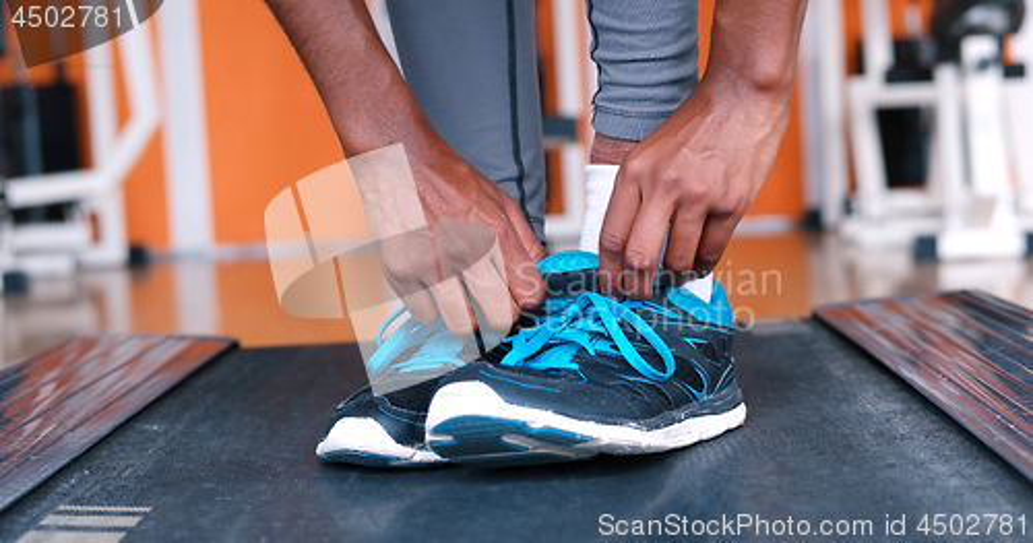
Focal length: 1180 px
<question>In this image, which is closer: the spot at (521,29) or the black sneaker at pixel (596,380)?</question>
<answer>the black sneaker at pixel (596,380)</answer>
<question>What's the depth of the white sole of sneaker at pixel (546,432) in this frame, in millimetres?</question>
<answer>approximately 831 millimetres</answer>
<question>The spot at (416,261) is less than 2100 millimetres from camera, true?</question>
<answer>yes</answer>
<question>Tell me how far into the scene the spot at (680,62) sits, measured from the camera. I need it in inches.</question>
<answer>approximately 39.9 inches</answer>
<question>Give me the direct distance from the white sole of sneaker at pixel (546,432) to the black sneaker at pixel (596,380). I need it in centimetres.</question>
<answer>approximately 7.8 centimetres</answer>
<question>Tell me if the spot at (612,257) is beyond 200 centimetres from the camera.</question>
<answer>no</answer>
